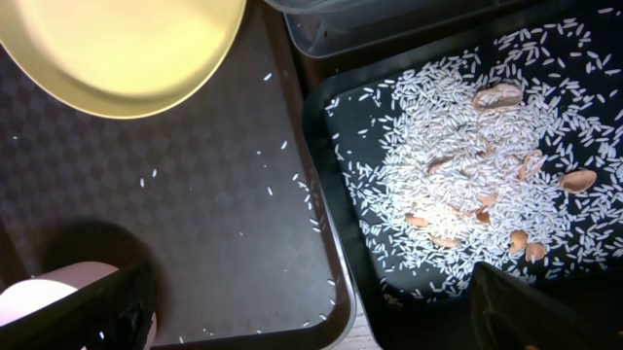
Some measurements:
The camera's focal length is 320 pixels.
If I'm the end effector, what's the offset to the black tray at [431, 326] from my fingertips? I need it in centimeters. It's 8.7 cm to the right, 12.1 cm down and 8.7 cm forward.
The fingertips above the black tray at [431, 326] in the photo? Yes.
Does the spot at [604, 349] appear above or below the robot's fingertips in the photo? In the photo, the spot at [604, 349] is below the robot's fingertips.
